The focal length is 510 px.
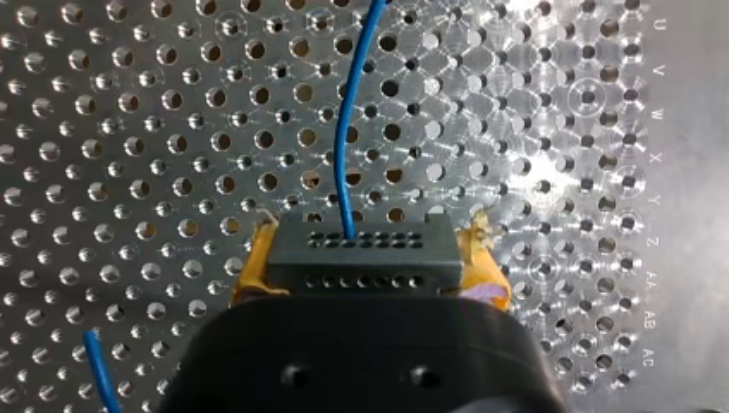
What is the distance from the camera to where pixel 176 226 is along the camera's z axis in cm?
25.2

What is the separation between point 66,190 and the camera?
24.9 cm

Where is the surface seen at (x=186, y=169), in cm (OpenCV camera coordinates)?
(-8.5, -2.1, 24.8)

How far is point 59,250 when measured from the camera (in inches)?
9.96

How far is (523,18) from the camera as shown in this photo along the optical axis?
0.792ft

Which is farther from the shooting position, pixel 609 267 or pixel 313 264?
pixel 609 267

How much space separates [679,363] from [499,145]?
0.147 m

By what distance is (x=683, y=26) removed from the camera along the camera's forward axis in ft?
0.798

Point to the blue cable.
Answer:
[343,133]

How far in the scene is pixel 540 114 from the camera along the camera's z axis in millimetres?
248

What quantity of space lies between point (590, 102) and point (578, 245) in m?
0.069

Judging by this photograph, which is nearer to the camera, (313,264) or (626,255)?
(313,264)

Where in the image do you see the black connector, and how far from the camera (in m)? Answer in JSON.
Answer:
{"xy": [360, 253], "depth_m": 0.113}

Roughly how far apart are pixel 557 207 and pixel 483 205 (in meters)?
0.036

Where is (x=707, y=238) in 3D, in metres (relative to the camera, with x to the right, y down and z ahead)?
(0.171, 0.013, 0.256)

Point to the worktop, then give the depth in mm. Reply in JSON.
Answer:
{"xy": [557, 129], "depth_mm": 249}

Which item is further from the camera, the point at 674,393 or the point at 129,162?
the point at 674,393

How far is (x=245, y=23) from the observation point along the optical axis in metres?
0.239

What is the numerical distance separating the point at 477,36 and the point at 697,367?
202mm

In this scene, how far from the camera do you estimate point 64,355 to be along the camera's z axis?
261 mm
